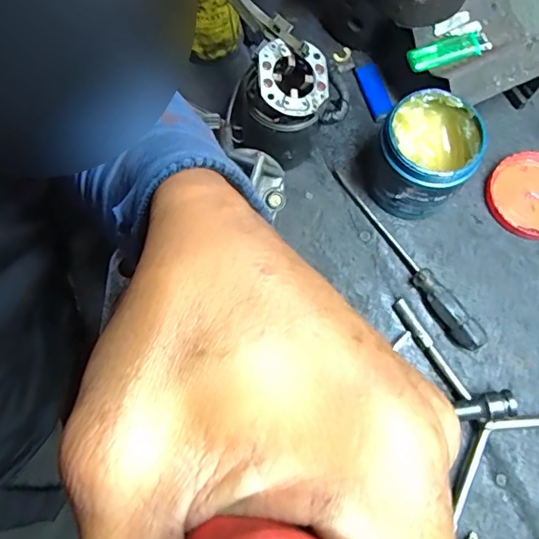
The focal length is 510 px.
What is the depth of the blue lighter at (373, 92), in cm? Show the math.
Edge pixels: (362, 63), (385, 117)
True size ~ 6.4 cm
Apparent size = sqrt((385 - 362)**2 + (117 - 63)**2) = 59 px
Depth = focal length * true size / apparent size = 510 * 6.4 / 59 = 55.3 cm
